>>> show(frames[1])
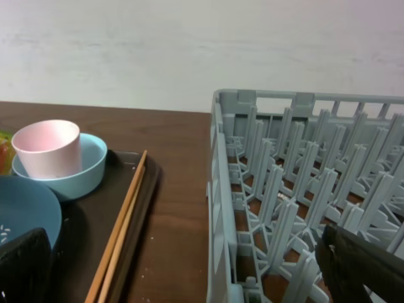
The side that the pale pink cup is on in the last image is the left.
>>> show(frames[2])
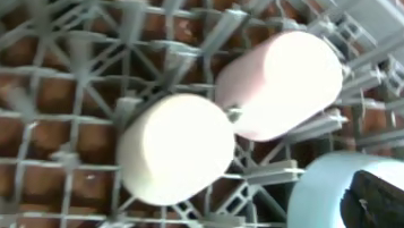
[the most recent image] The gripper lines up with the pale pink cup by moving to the right.
